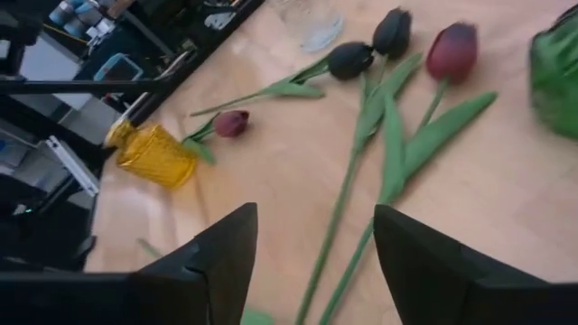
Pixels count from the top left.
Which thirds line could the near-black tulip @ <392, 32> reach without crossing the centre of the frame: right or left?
right
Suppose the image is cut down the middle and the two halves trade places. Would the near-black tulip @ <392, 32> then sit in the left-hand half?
yes
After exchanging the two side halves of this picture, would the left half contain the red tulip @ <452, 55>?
yes
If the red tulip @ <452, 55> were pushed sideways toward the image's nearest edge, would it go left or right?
right
